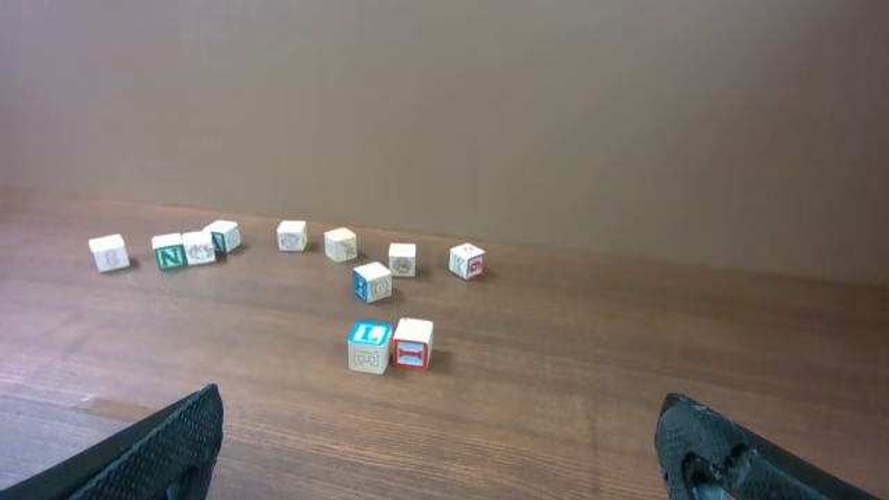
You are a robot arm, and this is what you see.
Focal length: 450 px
Quick one, camera's view: which side of the blue-lettered cube @ column 371, row 277 is closer to the gripper, right or left?
Answer:
right
Working up from the photo's lower edge, would the red-faced cube @ column 411, row 354 be met later than the blue-lettered cube @ column 371, row 277?
Answer:
no
Turn the image a quarter turn counterclockwise. Which of the blue-lettered cube @ column 371, row 277 or the red-faced cube @ column 411, row 354 would then be further left?
Answer:
the blue-lettered cube
From the camera's view, which way would the blue-lettered cube @ column 371, row 277 have to be slid to move it toward the gripper, left or right?
Answer:
right
